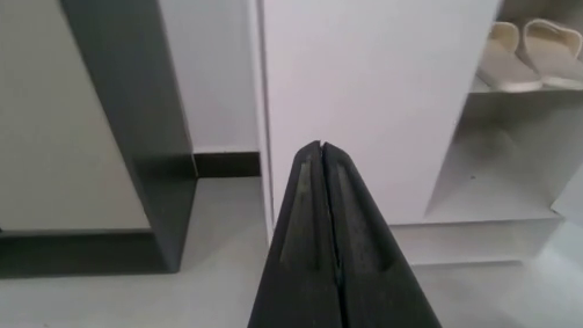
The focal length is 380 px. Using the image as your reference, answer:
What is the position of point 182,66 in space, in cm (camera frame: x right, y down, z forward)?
(-18.7, -16.6, 64.8)

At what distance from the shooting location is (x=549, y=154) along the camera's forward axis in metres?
0.561

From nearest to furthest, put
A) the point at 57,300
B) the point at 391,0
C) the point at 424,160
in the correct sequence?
the point at 391,0 < the point at 424,160 < the point at 57,300

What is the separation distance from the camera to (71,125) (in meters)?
0.415

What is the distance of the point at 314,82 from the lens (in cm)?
39.5

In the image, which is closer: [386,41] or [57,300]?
[386,41]

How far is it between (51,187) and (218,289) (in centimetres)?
29.1

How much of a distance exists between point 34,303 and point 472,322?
2.275ft

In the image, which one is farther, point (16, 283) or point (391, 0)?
point (16, 283)

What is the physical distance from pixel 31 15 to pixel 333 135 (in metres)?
0.314

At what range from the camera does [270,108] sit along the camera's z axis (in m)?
0.413

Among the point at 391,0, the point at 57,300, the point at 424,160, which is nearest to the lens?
the point at 391,0

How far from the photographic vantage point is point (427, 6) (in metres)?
0.346

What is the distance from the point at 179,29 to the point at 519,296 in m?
0.699

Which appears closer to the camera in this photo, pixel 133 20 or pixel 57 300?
pixel 133 20

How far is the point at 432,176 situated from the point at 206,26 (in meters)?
0.411

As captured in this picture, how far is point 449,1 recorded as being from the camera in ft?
1.132

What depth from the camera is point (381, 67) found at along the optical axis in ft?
1.267

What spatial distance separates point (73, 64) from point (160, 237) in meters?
0.283

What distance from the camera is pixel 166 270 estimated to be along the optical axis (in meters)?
0.624

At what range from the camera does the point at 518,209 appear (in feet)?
1.849

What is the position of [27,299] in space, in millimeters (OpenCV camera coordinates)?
(-429, 220, 600)

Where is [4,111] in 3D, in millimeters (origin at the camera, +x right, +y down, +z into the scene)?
(-308, -56, 401)
